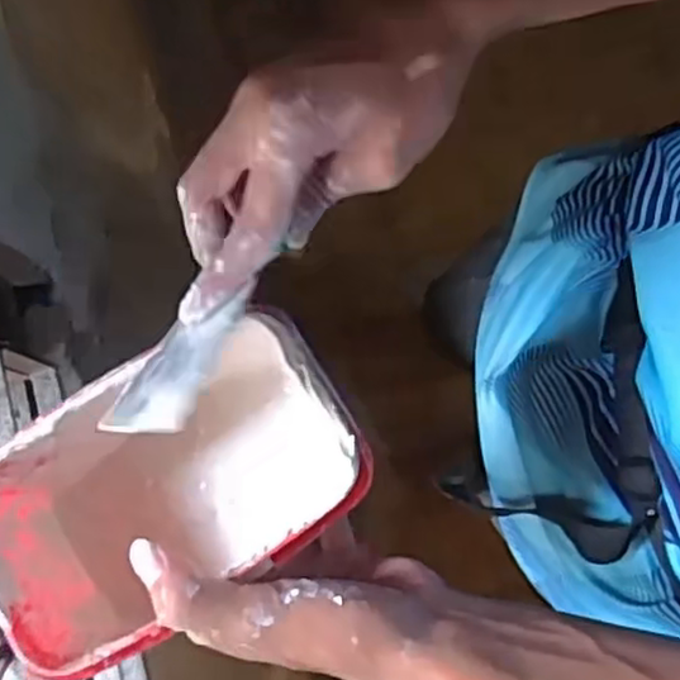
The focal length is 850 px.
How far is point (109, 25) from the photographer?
171.0cm

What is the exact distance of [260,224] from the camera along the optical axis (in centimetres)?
33.7

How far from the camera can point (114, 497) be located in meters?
0.424

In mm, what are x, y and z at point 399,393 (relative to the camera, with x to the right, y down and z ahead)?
(107, 93, 1493)

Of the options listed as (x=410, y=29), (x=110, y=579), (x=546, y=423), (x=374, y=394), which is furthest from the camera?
(x=374, y=394)

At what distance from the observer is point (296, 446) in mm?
410

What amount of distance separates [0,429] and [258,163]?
0.299 m

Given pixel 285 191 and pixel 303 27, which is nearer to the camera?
pixel 285 191

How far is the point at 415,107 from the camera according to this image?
0.337 meters

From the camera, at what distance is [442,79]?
33.7 cm

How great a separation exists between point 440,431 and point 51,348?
931 millimetres

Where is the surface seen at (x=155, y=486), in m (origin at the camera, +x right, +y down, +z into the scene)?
(-0.090, 0.072, 0.422)

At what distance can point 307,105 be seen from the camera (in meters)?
0.325

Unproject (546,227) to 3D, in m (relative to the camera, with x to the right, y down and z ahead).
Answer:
(0.146, -0.080, 0.588)

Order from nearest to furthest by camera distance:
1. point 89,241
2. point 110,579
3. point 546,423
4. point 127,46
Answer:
1. point 110,579
2. point 546,423
3. point 89,241
4. point 127,46

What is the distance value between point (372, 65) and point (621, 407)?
237mm

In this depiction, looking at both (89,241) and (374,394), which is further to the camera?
(374,394)

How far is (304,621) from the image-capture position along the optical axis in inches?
12.91

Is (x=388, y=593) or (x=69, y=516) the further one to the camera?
(x=69, y=516)

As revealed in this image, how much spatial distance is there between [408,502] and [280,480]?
112.1 cm

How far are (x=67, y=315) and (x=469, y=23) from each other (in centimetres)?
46.1

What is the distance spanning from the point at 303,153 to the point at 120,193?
30.47 inches

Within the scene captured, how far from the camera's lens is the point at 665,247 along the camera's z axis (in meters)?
0.409
